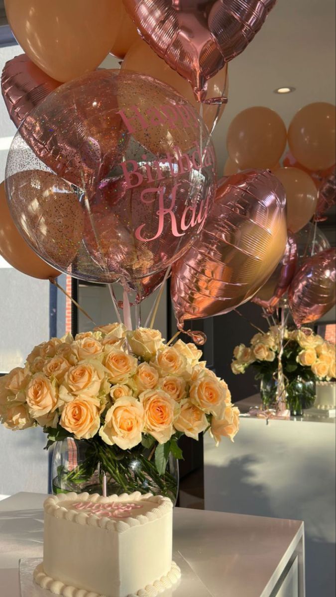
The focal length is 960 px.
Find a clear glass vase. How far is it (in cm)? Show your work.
Position in the image: (115, 467)
Edges: (52, 462), (177, 478)
Apparent size = √((177 − 52)² + (478 − 462)²) = 126 px
Actual size ≈ 20.0 cm
Distance from the camera = focal length × actual size ÷ apparent size = 960 × 20.0 ÷ 126 = 152.4 cm
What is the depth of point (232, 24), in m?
1.526
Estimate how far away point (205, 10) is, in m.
1.510
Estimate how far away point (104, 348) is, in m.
1.479
